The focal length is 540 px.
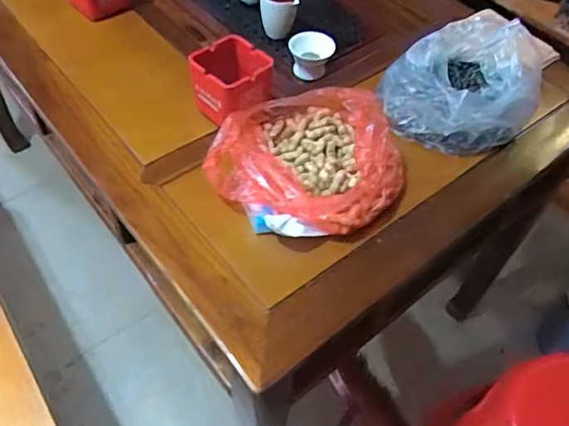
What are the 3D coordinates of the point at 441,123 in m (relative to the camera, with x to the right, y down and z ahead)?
(0.235, -0.135, 0.814)

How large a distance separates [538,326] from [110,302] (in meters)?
1.20

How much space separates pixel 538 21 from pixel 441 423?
1293 mm

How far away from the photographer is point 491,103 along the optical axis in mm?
813

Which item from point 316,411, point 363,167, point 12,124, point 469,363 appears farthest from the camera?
point 12,124

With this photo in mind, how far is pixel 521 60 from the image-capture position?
0.86m

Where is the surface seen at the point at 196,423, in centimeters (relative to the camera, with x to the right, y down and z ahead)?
(-21.3, 51.3, 132.1)

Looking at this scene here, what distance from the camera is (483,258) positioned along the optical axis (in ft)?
4.34

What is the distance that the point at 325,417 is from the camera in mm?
1340

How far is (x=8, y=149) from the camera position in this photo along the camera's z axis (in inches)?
73.44

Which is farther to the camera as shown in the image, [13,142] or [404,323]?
[13,142]

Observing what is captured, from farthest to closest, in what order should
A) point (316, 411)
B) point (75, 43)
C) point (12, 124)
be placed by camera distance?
point (12, 124) → point (316, 411) → point (75, 43)

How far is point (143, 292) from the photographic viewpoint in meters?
1.55

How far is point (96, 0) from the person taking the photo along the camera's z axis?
3.332 ft

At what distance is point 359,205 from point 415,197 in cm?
11.8

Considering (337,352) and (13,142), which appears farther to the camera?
(13,142)

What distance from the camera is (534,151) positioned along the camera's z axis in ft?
2.84

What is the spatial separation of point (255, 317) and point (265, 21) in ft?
2.08

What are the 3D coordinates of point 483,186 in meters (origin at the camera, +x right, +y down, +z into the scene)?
(0.304, -0.041, 0.830)

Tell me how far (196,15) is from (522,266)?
1.29 m

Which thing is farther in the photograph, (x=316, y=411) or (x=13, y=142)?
(x=13, y=142)

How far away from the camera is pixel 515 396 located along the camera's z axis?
954 millimetres

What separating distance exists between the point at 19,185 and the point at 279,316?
152.8 cm
